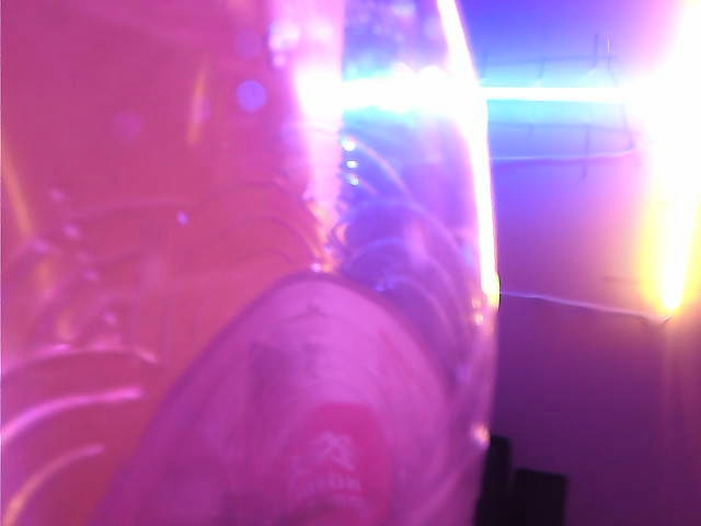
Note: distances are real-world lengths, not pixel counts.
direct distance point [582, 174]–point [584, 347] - 1.7 feet
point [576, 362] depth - 5.0 feet
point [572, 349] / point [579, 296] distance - 0.5 feet
